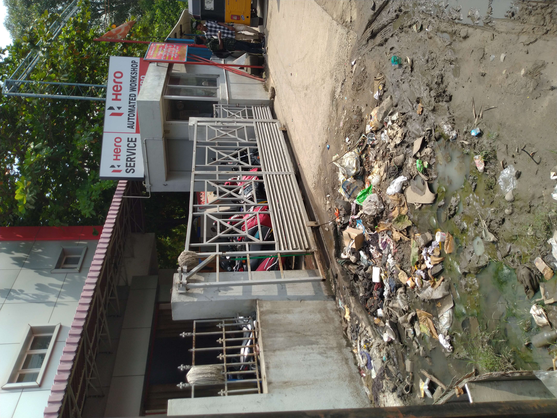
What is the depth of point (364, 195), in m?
3.340
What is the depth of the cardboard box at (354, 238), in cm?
341.8
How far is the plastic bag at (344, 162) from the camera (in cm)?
360.0
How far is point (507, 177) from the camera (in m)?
1.850
